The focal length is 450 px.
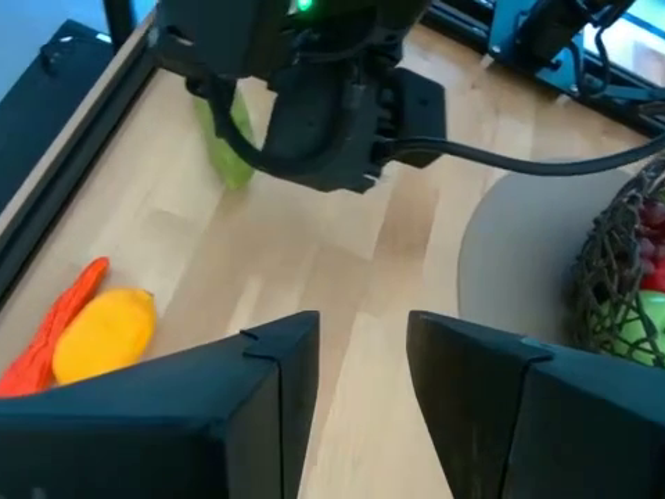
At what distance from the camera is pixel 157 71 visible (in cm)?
40.9

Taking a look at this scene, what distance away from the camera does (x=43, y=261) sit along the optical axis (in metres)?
0.311

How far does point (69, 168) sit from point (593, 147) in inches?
21.80

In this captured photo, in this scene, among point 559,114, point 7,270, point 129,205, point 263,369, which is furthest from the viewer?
point 559,114

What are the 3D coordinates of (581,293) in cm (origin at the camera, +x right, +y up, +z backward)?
(22.1, -3.9, -40.3)

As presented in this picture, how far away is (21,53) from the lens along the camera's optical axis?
1240 millimetres

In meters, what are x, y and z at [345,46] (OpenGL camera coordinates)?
(0.006, 0.094, -0.209)

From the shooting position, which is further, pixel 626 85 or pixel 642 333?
pixel 626 85

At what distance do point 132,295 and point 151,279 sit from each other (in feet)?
0.142

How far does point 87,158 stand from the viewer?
0.342 m

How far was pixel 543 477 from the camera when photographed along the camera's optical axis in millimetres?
58

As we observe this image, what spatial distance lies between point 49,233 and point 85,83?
632 mm

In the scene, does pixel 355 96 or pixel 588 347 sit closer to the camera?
pixel 355 96

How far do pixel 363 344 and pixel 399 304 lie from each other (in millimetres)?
51

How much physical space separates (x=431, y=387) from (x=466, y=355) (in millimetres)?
18

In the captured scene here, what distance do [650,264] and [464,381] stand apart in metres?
0.397

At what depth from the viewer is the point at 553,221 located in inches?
18.67

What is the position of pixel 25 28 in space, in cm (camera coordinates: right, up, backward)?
(-89.4, 64.4, -127.4)

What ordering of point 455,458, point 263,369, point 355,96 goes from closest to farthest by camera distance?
point 263,369
point 455,458
point 355,96

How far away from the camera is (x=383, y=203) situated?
42.8 cm

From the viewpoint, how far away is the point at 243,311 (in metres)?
0.343

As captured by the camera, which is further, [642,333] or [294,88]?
[642,333]

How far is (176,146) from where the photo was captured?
1.261ft
